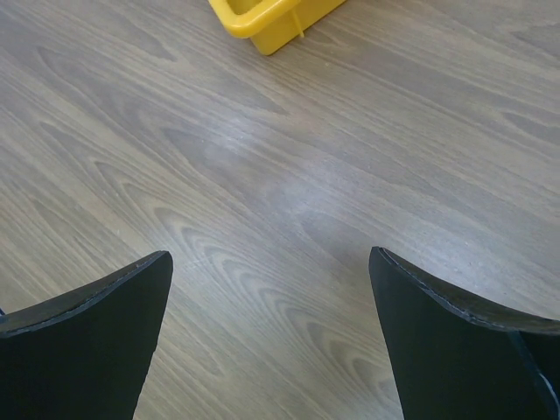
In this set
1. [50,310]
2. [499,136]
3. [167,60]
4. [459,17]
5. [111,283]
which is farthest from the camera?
[167,60]

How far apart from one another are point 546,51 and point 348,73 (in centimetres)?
14.0

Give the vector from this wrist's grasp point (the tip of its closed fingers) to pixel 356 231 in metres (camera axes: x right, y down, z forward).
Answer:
(0.062, -0.005, 0.116)

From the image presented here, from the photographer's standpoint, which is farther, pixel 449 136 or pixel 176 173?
pixel 176 173

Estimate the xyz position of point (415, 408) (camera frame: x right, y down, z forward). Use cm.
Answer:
(3.9, 5.8, 10.1)

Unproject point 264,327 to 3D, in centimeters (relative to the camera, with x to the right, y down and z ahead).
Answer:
(-1.4, 9.1, 27.4)

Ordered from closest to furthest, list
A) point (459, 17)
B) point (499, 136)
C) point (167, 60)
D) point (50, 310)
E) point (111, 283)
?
point (50, 310) → point (111, 283) → point (499, 136) → point (459, 17) → point (167, 60)

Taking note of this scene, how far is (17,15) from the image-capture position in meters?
0.418

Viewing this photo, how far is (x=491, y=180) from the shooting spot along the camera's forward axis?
24.3 centimetres

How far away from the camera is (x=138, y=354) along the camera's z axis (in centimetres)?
11.4

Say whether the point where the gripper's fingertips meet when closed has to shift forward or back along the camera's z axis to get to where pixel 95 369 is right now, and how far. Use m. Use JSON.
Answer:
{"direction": "back", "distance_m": 0.060}

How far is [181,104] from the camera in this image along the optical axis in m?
0.329

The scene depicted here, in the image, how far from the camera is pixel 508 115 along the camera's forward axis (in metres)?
0.246

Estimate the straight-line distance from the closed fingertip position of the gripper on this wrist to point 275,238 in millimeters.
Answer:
134

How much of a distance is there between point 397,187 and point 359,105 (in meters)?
0.074

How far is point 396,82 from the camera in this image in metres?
0.273

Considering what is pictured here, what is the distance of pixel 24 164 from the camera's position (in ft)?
1.240

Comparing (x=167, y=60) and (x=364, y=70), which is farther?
(x=167, y=60)

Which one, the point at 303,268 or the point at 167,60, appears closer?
the point at 303,268

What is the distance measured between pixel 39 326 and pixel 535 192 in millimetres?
279

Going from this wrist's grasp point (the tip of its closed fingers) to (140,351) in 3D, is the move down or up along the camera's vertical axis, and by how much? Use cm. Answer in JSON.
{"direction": "down", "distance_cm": 2.7}

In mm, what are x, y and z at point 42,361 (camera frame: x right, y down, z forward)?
(-49, 30, 70)

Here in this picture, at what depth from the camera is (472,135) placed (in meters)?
0.251

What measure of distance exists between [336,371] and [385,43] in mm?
261

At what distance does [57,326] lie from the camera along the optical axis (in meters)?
0.074

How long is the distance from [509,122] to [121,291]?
0.886 ft

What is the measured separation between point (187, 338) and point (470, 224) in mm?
240
